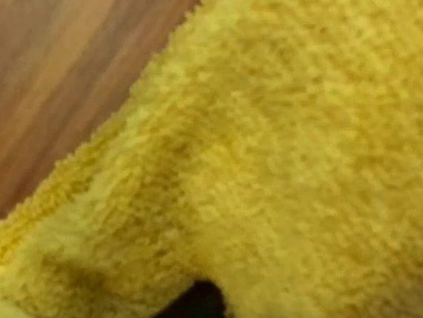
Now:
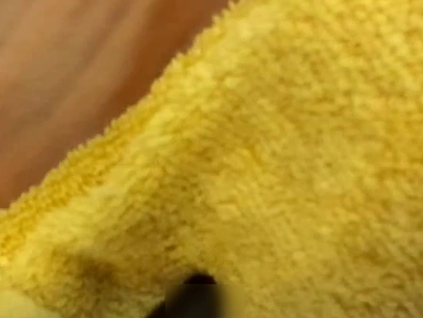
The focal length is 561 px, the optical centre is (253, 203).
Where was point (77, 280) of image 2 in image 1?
moved
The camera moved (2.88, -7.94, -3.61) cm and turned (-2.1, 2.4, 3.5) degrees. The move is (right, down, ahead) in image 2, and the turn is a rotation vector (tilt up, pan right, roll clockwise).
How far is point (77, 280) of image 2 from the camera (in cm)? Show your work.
In image 1: it moved, so can't triangulate
Estimated depth ≈ 14.0 cm
